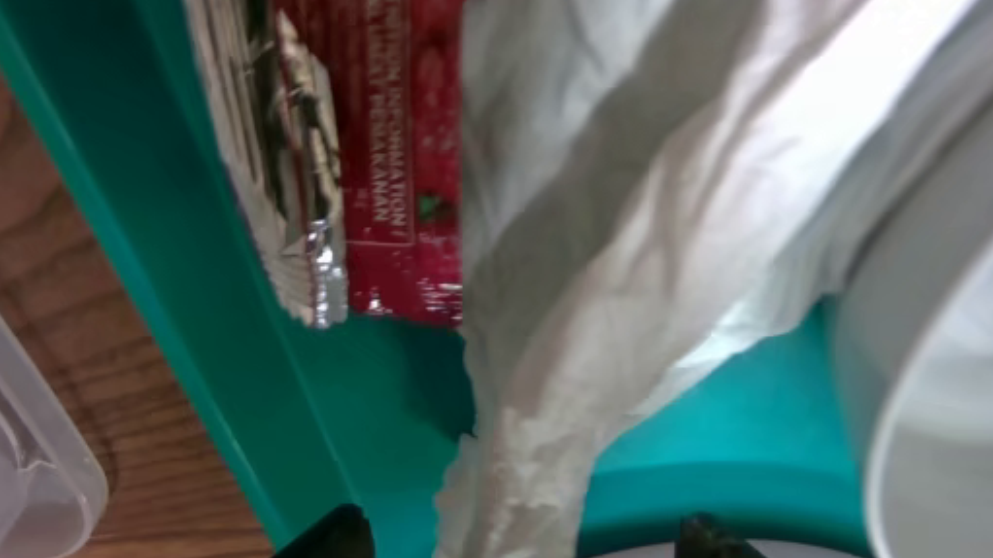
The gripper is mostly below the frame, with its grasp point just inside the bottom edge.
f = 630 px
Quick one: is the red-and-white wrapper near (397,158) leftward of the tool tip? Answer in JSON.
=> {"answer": true}
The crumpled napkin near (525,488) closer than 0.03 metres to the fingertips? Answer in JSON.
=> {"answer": true}
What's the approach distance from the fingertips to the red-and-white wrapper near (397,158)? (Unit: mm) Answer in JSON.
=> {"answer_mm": 12}
